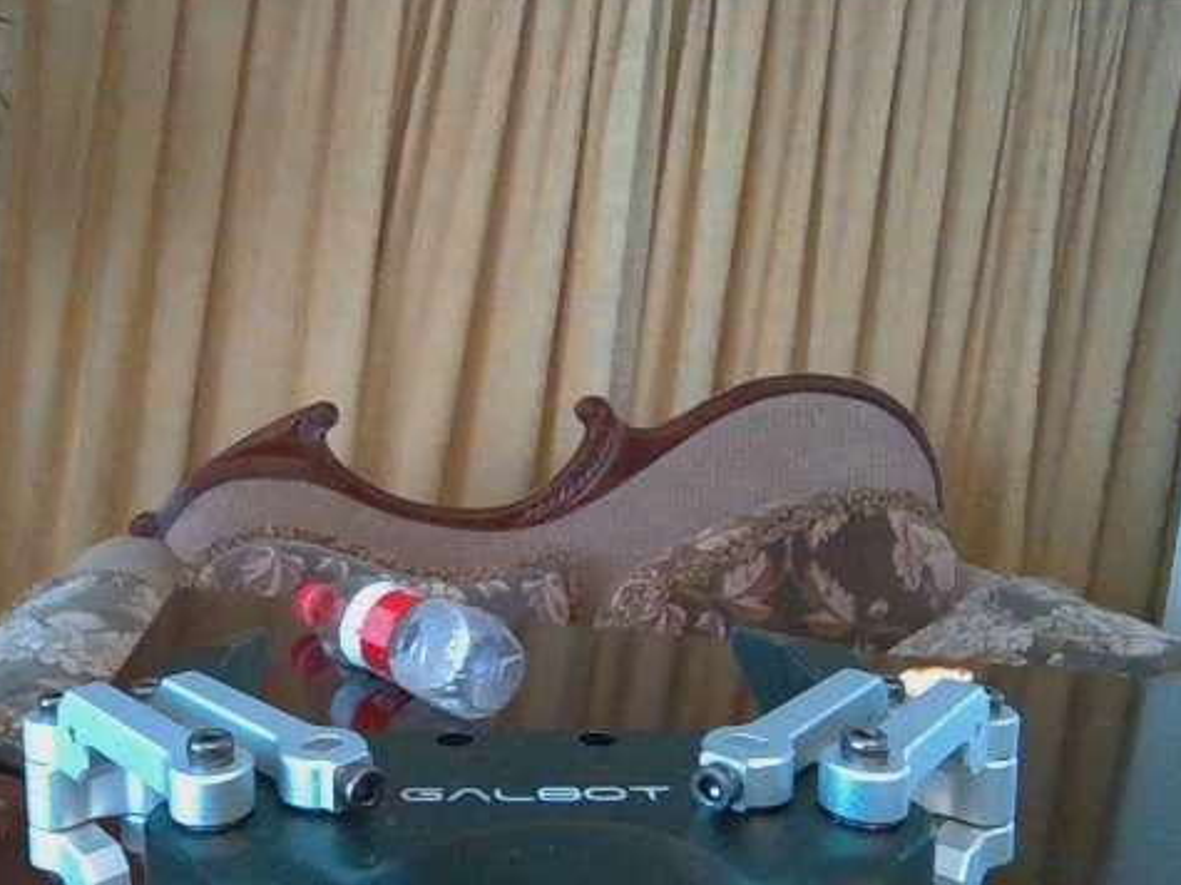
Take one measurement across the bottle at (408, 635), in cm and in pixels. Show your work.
Physical size ≈ 5.8 cm
Endpoints: (388, 677), (429, 595)
Size in pixels = √((429 − 388)² + (677 − 595)²) = 92 px
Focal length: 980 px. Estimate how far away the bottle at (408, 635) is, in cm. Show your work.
Depth = focal length × physical size / size in pixels = 980 × 5.8 / 92 = 61.8 cm
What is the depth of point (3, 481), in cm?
237.7
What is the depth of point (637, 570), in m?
1.848
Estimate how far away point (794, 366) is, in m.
2.561
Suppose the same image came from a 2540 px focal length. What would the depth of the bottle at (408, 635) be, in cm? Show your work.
Depth = focal length × physical size / size in pixels = 2540 × 5.8 / 92 = 160.1 cm
